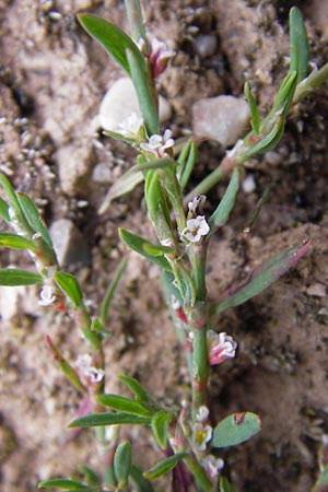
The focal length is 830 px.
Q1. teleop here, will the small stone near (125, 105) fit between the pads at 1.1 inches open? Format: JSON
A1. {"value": true}

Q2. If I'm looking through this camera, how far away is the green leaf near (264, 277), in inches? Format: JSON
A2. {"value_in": 5.1}

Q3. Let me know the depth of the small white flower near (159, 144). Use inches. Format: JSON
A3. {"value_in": 4.6}

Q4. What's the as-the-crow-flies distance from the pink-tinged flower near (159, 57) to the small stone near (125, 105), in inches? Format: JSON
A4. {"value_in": 1.1}

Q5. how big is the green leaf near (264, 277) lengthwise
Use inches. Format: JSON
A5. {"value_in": 0.7}

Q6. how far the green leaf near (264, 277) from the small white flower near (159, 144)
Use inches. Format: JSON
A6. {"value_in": 1.1}

